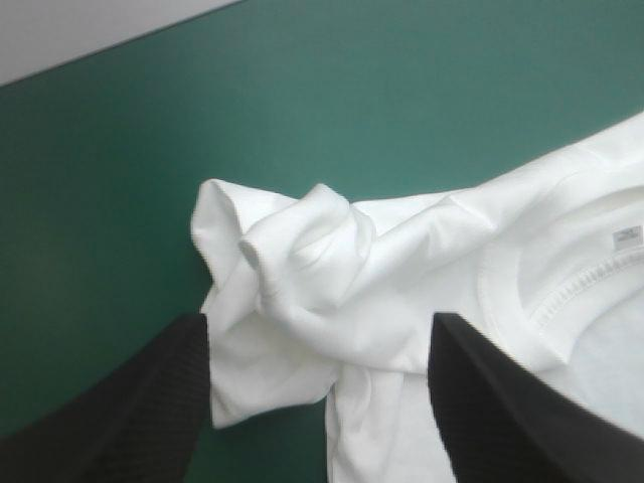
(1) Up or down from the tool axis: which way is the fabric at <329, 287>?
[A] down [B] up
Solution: [A] down
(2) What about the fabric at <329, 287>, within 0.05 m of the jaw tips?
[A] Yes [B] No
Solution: [B] No
